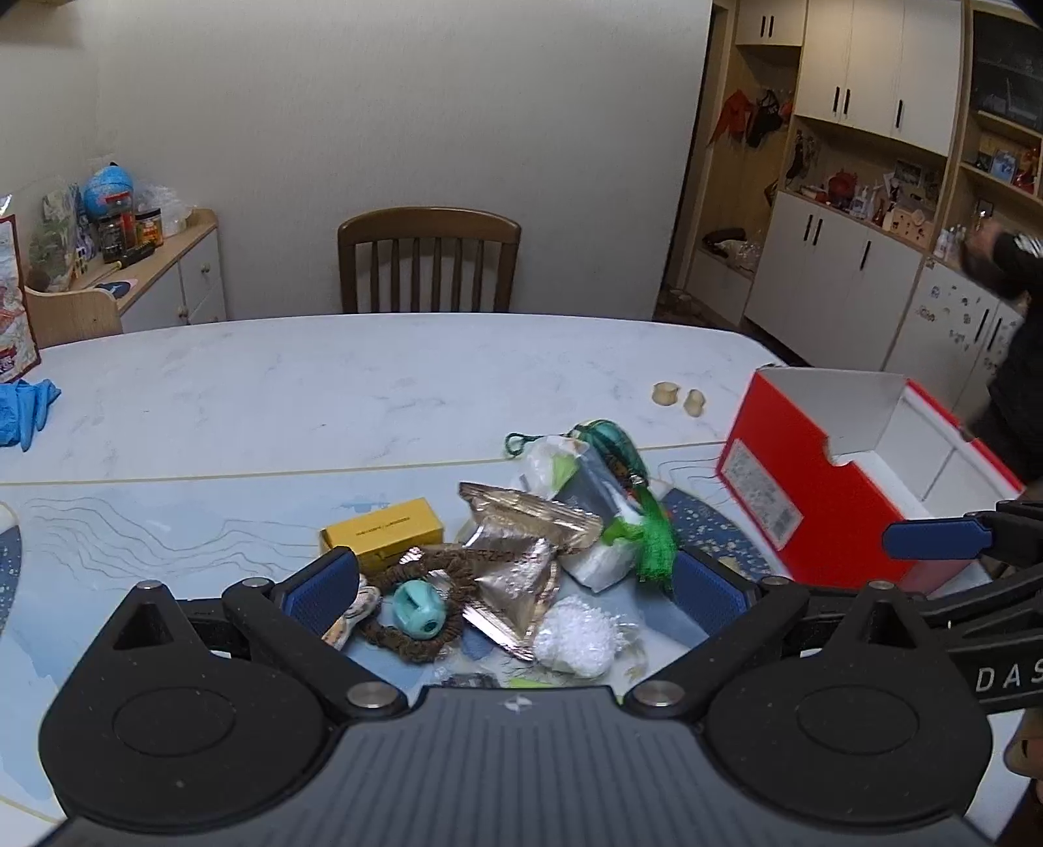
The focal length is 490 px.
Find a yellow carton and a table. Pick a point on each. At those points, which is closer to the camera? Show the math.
Yellow carton: pixel (384, 528), depth ≈ 28.5 cm
Table: pixel (261, 391), depth ≈ 43.7 cm
Compare the depths: 28.5 < 43.7
Closer: yellow carton
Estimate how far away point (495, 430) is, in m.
0.434
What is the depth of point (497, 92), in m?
0.979
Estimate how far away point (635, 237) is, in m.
1.316
